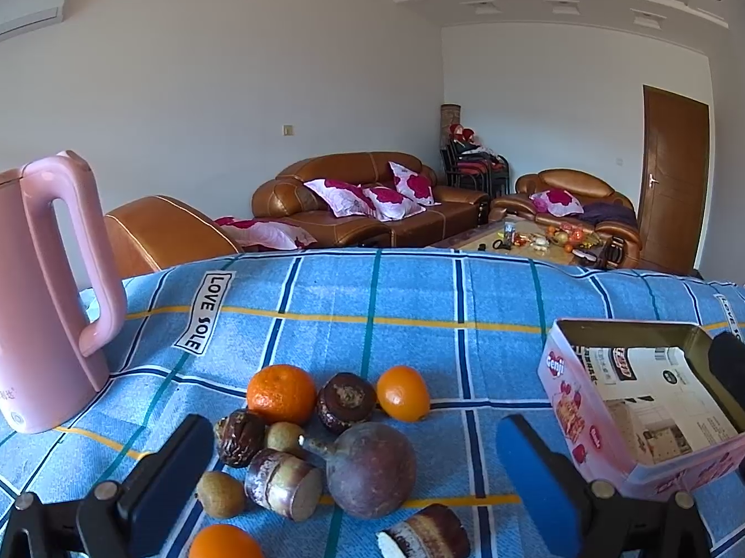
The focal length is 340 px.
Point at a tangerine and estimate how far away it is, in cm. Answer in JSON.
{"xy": [281, 393], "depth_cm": 20.7}
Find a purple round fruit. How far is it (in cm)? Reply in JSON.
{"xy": [371, 471], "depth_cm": 14.3}
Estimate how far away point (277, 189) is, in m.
2.266
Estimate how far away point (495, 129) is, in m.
3.523
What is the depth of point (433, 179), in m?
3.428
